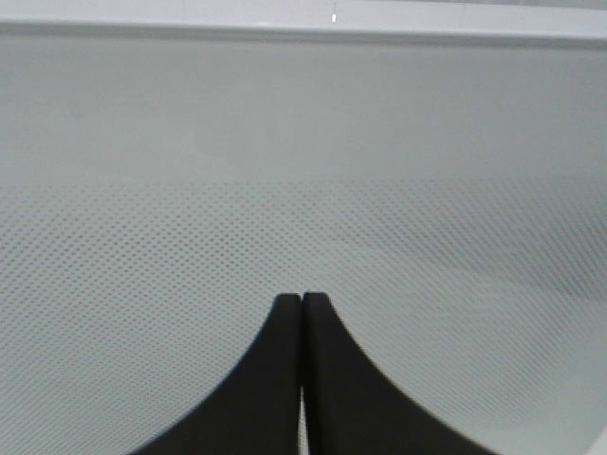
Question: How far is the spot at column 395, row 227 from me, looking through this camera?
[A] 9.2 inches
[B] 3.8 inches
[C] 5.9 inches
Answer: A

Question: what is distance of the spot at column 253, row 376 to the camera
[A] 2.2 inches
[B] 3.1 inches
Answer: B

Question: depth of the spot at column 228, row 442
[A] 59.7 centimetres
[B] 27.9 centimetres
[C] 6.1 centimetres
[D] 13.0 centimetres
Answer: C

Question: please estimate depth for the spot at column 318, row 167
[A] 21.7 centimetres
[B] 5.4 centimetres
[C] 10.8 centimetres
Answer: A

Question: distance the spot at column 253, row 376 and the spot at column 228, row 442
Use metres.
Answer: 0.019 metres.

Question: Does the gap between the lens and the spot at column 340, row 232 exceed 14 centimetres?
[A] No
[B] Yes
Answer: B

